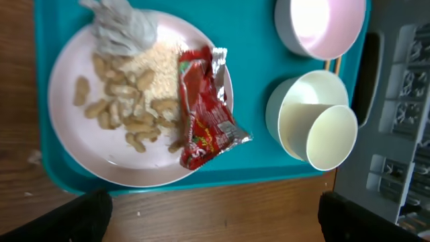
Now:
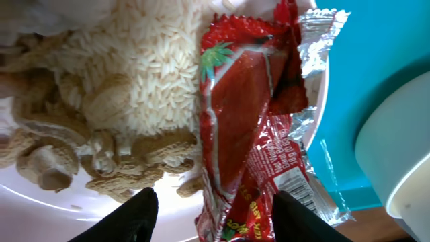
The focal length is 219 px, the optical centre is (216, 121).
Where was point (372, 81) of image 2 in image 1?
[259, 85]
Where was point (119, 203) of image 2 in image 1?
[137, 152]
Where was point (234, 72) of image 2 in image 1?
[190, 67]
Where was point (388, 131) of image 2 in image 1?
[271, 105]
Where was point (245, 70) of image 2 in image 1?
[194, 66]
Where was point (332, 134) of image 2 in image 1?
[250, 115]
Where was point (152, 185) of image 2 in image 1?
[156, 139]
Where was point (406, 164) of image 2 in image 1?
[277, 112]
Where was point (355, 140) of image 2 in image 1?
[266, 121]
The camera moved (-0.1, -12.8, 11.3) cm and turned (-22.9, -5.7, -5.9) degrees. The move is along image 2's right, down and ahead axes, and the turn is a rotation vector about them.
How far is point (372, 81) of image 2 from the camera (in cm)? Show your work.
Match in image 1: (259, 85)
Lens distortion: small
Without the rotation = (259, 85) rotated by (22.9, 5.7, 5.9) degrees = (301, -12)
Shift in y = -12 - 81 = -93 px
Pixels from centre = -12 - 121 = -133 px
Depth = (focal length · move down - pixels from centre · move ahead) / shift = (219 · (-12.8) - (-133) · 11.3) / (-93) = (-2803.2 - (-1502.9)) / (-93) = -1300.3 / (-93) = 14.0 cm
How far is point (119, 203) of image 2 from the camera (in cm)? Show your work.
Match in image 1: (137, 152)
Lens distortion: small
Without the rotation = (137, 152) rotated by (22.9, 5.7, 5.9) degrees = (161, 56)
Shift in y = 56 - 203 = -147 px
Pixels from centre = 56 - 121 = -65 px
Depth = (focal length · move down - pixels from centre · move ahead) / shift = (219 · (-12.8) - (-65) · 11.3) / (-147) = (-2803.2 - (-734.5)) / (-147) = -2068.7 / (-147) = 14.1 cm
